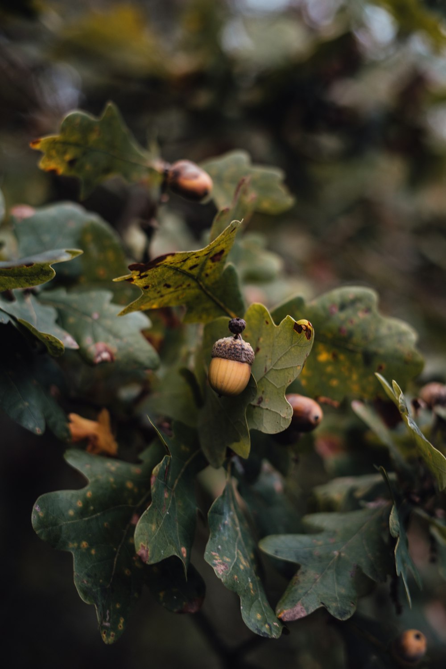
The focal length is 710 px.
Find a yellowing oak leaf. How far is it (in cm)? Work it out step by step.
Position in the image: (96, 150)
Edges: (30, 142), (155, 161)
Size in the image = √((155 − 30)² + (161 − 142)²) = 126 px
Actual size ≈ 5.4 cm
Distance from the camera = focal length × actual size ÷ size in the image = 710 × 5.4 ÷ 126 = 30.4 cm
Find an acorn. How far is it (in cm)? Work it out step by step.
Position in the image: (231, 361)
Edges: (225, 394), (238, 318)
Size in the image = √((238 − 225)² + (394 − 318)²) = 77 px
Actual size ≈ 2.6 cm
Distance from the camera = focal length × actual size ÷ size in the image = 710 × 2.6 ÷ 77 = 24.0 cm
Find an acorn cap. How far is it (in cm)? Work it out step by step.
Position in the image: (233, 350)
Edges: (212, 346), (253, 354)
Size in the image = √((253 − 212)² + (354 − 346)²) = 42 px
Actual size ≈ 1.4 cm
Distance from the camera = focal length × actual size ÷ size in the image = 710 × 1.4 ÷ 42 = 23.7 cm
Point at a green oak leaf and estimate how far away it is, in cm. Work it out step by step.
Position in the image: (100, 533)
Edges: (96, 456), (108, 643)
Size in the image = √((108 − 96)² + (643 − 456)²) = 187 px
Actual size ≈ 6.6 cm
Distance from the camera = focal length × actual size ÷ size in the image = 710 × 6.6 ÷ 187 = 25.1 cm
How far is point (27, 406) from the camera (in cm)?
25.5
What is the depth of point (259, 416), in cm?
24.0
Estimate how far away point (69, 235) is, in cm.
31.3
